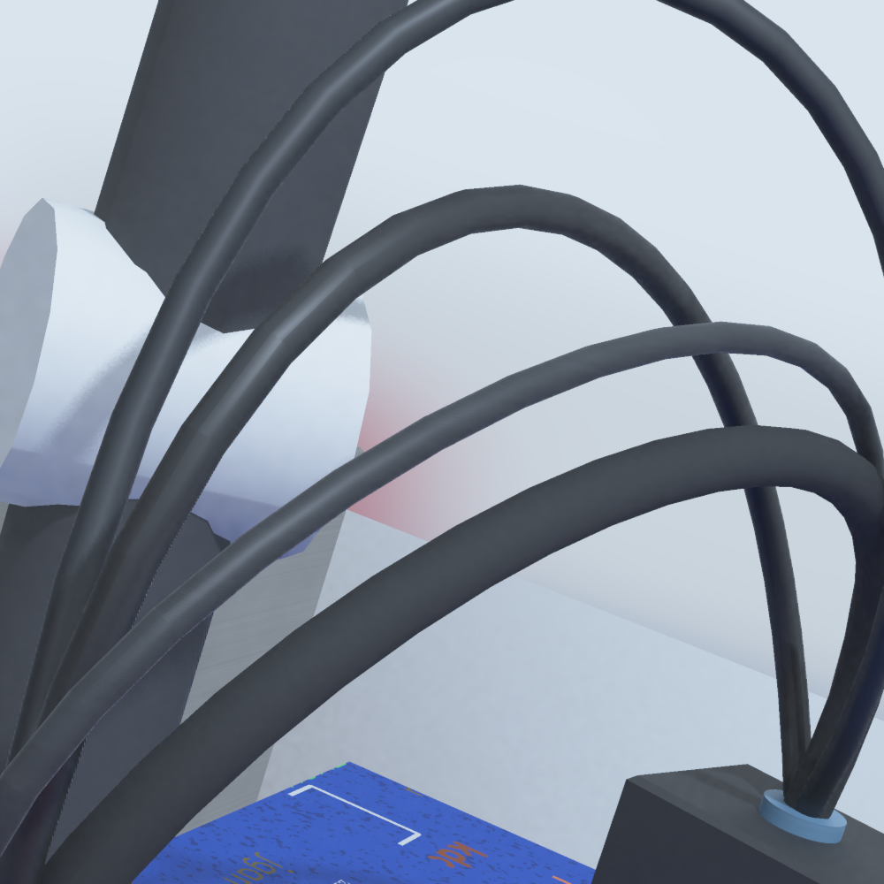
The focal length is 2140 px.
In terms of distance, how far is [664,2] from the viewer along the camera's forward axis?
0.45 meters

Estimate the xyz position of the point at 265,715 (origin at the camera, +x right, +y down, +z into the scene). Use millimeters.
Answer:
(-31, 48, 374)

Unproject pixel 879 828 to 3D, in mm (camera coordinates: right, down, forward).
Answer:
(781, 691, 3819)

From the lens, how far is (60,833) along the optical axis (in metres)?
0.52

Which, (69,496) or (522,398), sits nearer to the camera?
(522,398)

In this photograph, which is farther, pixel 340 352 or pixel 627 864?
pixel 627 864

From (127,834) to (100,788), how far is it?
0.16 meters

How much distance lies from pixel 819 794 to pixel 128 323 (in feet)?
0.78

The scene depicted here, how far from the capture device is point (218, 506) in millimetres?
513

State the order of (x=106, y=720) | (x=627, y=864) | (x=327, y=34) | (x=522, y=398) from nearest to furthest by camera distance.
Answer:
(x=522, y=398), (x=327, y=34), (x=106, y=720), (x=627, y=864)

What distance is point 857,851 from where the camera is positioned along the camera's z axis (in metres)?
0.59

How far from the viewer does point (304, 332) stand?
1.200 ft

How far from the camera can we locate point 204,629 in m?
0.54

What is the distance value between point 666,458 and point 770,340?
0.04 meters

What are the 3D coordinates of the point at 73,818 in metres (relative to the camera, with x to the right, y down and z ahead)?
(-0.090, 0.092, 0.521)

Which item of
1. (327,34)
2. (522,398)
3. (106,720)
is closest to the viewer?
(522,398)

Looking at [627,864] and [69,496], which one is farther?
[627,864]

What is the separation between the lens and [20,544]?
1.700 ft

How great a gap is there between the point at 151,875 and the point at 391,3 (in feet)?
1.15

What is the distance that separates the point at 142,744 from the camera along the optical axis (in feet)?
1.73

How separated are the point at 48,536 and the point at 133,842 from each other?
0.16 meters

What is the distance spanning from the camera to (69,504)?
509 millimetres
